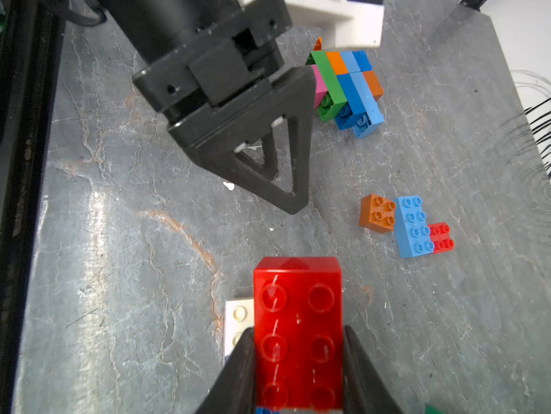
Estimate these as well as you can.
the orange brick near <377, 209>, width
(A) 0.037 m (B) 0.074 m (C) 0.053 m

(A)

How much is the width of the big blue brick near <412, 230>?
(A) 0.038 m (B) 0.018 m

(A)

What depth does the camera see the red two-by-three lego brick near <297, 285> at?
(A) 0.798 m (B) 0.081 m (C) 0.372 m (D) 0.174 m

(B)

